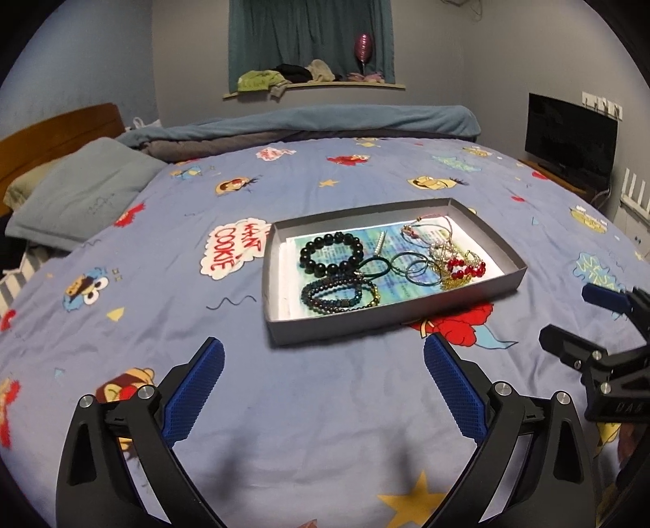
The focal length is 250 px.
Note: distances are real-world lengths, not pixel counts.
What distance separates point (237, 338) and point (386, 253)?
0.695 feet

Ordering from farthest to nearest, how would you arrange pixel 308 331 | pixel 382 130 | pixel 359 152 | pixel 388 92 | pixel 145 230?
1. pixel 388 92
2. pixel 382 130
3. pixel 359 152
4. pixel 145 230
5. pixel 308 331

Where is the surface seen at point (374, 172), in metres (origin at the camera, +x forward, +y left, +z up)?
(0.599, -0.128, 0.245)

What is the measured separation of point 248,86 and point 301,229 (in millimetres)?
2007

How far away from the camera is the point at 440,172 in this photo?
1.934 feet

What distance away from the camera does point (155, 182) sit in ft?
2.241

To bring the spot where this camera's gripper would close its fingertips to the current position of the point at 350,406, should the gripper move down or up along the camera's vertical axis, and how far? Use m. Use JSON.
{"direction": "down", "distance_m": 0.073}

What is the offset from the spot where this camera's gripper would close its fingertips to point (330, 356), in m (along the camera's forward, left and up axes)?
(0.083, -0.006, -0.044)

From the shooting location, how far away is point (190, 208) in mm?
503

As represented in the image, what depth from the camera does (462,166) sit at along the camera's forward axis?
2.076ft

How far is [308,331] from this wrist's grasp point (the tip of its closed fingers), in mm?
91

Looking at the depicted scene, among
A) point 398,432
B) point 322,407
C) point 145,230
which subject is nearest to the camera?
point 398,432

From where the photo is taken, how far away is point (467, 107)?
178.9cm

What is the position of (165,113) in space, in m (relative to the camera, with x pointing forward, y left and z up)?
(1.609, 1.446, 1.404)

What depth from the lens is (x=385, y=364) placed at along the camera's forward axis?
7.89 inches

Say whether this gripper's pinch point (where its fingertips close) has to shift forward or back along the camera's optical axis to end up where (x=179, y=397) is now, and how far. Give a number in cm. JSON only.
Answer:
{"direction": "back", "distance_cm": 6.5}

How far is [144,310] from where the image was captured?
0.849 ft

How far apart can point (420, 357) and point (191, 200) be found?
1.940 ft

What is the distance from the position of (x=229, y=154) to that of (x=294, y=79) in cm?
148.5

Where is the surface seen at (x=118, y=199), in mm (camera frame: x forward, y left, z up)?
(544, 626, 209)

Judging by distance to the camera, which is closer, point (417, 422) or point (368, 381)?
point (417, 422)

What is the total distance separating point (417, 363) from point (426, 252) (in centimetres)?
16.9

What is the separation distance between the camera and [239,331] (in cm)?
24.0

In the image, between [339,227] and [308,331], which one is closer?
[308,331]

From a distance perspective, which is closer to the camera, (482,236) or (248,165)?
(482,236)

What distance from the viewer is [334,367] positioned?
0.204m

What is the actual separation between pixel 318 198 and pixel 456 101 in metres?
2.455
